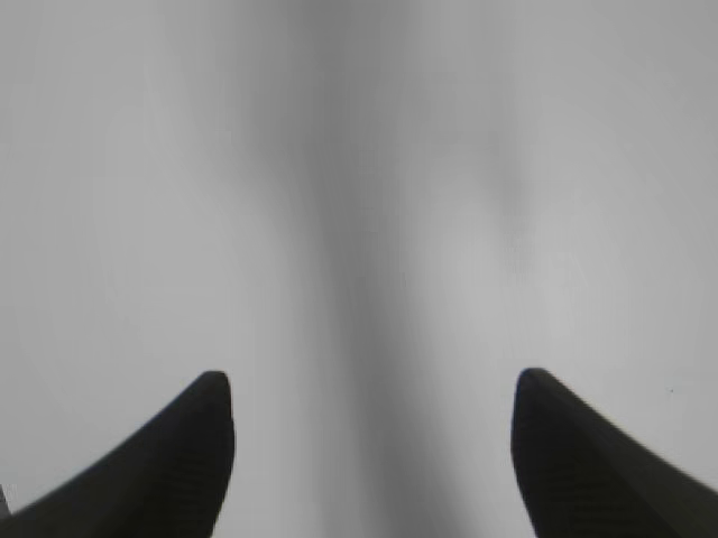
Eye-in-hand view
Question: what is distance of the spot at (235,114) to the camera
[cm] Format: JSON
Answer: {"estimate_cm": 29.0}

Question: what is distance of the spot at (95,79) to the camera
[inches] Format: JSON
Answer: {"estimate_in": 11.8}

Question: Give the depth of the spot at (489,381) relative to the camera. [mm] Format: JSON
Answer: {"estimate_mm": 295}

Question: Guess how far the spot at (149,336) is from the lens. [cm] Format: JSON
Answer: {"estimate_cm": 32.5}

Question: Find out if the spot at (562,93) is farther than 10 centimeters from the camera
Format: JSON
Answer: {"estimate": true}

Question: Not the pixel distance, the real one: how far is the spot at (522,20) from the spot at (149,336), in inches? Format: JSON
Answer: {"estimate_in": 10.3}

